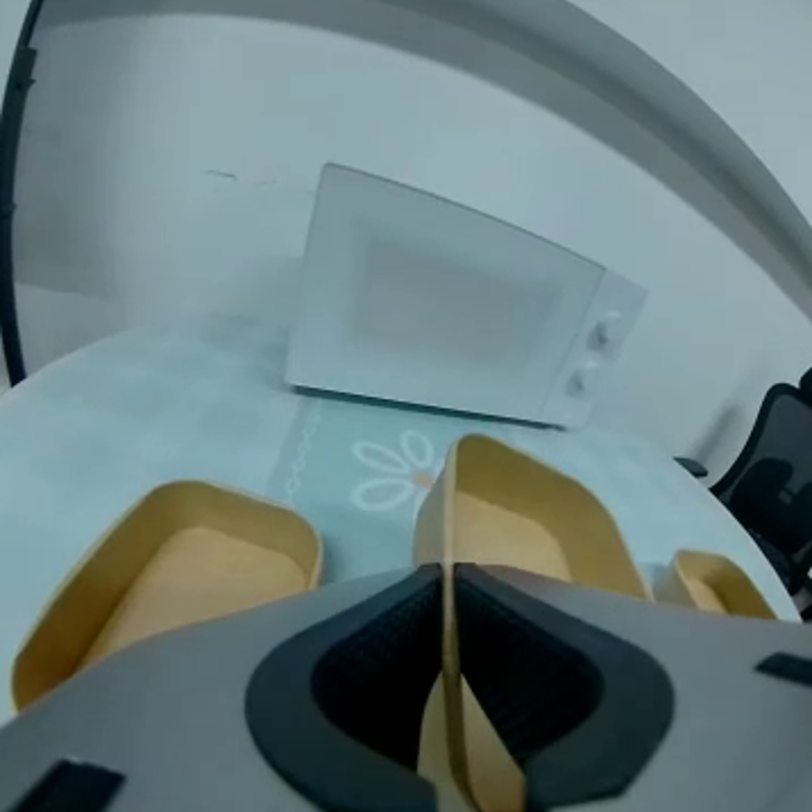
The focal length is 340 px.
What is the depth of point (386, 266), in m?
0.342
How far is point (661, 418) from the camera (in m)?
1.083
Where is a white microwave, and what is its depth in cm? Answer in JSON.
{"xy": [427, 302], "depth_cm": 37.4}
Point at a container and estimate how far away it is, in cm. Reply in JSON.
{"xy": [200, 552], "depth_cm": 18.3}
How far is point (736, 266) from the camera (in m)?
0.858
